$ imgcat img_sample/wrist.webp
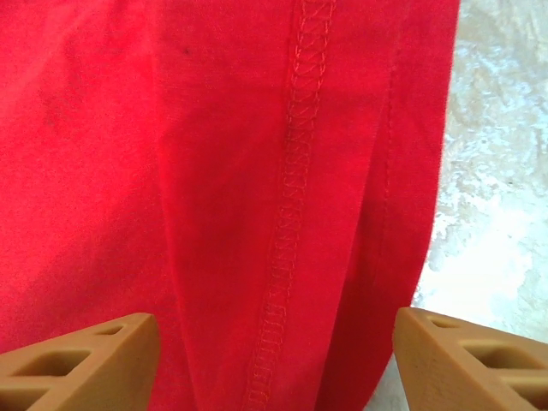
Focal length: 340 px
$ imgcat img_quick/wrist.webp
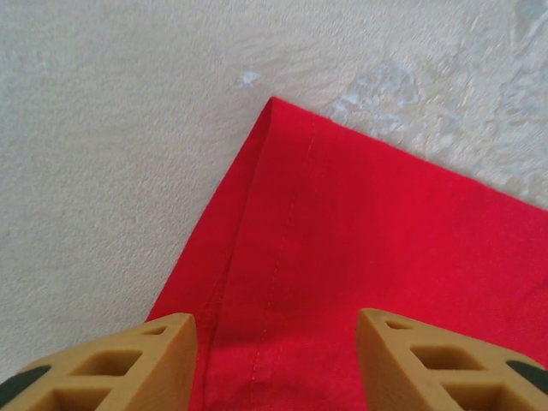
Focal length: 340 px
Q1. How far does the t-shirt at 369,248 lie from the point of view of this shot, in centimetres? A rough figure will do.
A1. It's 11 centimeters away.

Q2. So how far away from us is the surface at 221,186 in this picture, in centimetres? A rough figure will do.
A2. Maybe 11 centimeters.

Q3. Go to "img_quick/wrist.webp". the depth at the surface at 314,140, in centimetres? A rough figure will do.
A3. The depth is 11 centimeters.

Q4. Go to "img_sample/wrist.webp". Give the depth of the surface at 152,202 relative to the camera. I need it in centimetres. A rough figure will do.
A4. Roughly 14 centimeters.

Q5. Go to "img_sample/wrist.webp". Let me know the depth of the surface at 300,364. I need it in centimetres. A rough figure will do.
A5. 10 centimeters from the camera.

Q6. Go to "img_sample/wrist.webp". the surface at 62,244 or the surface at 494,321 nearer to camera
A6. The closer one is the surface at 494,321.

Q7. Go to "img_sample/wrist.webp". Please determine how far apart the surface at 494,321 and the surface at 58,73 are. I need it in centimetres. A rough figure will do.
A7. Looks like 21 centimeters.

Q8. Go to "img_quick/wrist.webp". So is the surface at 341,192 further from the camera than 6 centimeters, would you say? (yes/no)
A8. yes

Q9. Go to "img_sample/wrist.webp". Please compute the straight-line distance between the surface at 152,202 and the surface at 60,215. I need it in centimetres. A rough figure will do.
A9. I get 4 centimeters.

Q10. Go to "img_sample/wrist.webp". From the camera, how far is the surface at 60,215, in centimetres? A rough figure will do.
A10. 14 centimeters or so.

